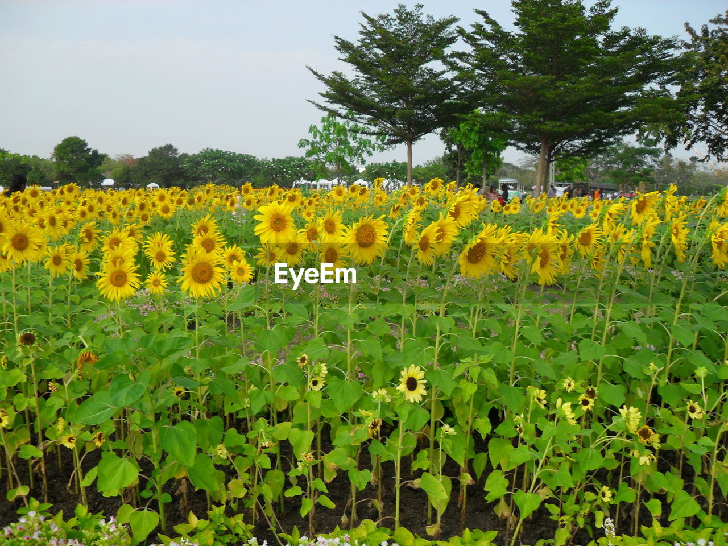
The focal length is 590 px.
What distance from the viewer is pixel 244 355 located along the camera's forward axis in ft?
8.86

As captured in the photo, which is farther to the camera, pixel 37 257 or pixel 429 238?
pixel 37 257

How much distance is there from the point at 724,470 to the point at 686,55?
41.9m

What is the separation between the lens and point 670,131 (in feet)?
113

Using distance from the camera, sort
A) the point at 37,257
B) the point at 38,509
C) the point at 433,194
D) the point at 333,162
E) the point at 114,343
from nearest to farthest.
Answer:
the point at 114,343 < the point at 38,509 < the point at 37,257 < the point at 433,194 < the point at 333,162

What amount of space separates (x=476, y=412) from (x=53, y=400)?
1.89 metres

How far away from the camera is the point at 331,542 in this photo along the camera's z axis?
7.48ft

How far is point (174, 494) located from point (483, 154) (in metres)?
43.6

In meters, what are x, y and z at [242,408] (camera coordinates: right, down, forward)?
(-0.54, 0.60, 2.64)

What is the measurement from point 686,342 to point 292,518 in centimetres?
192

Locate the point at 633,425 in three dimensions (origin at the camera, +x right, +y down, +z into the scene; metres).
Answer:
(1.02, 0.58, 2.23)

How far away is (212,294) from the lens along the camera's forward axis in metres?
2.84

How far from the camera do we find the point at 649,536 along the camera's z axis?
2.47 metres

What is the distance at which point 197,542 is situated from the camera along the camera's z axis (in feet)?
7.68

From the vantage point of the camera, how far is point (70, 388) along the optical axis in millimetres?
2684

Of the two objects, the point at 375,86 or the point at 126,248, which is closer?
the point at 126,248

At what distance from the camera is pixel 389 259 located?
5.52 meters

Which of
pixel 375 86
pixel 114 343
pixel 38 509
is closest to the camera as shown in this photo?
pixel 114 343

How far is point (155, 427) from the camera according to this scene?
232 centimetres

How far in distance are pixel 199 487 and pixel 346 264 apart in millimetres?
1241

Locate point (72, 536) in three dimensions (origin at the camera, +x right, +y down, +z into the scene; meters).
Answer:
(-1.22, 1.10, 2.47)

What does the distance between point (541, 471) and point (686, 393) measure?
35.6 inches
